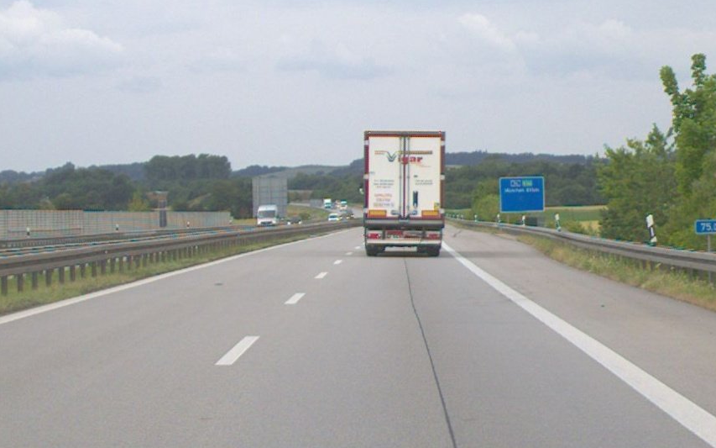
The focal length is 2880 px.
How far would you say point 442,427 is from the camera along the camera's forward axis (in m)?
19.2

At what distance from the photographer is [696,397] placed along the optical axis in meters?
22.2

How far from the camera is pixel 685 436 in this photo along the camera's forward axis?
1877 centimetres

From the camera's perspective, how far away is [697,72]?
75.1 m
